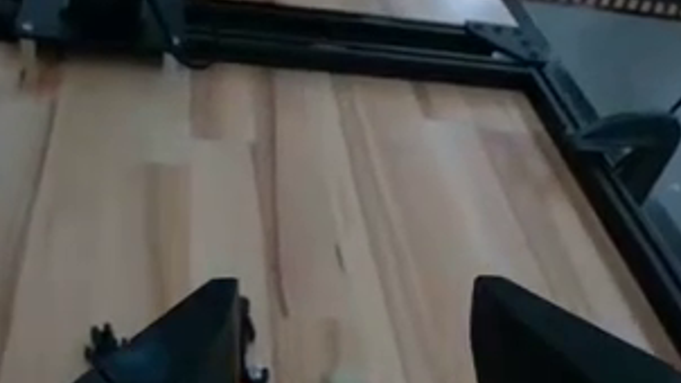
What's the depth of the point at (510,82) in this frame? No need to be exact. Say it as you would aloud. six hundred sixty millimetres
What's the depth of the point at (533,109) in this frame? No need to be exact. Say it as you would aloud. six hundred fifty millimetres
What's the depth of the point at (553,39) in this frame? No need to be exact. Say it as you would aloud. two thousand seven hundred thirty-nine millimetres
What's the depth of the point at (352,354) in this frame? No need to be exact. Say it as you would aloud. four hundred five millimetres
What's the depth of the point at (1,77) in this frame? No need to be exact. Say it as you would aloud. five hundred twelve millimetres
What's the depth of the point at (546,23) in this frame? No need to be exact. Say it as you would aloud. two thousand eight hundred twenty-eight millimetres
